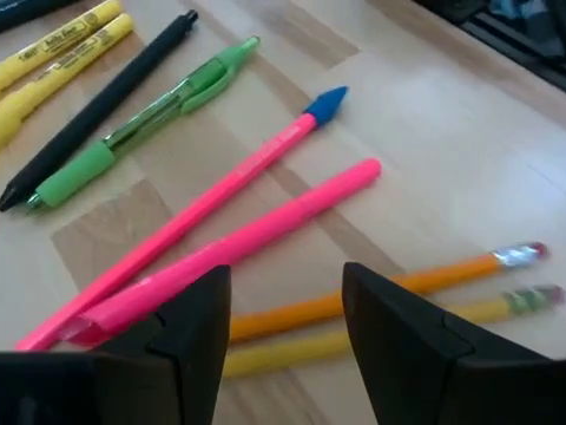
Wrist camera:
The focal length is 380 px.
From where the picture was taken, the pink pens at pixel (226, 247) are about 142 millimeters away.
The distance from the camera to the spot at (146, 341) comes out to 62 millimeters.
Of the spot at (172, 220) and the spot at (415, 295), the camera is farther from the spot at (172, 220).
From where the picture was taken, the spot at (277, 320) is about 134 millimeters away.
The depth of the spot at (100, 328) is 125 millimeters.
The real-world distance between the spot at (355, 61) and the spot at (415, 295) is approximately 153 millimeters.
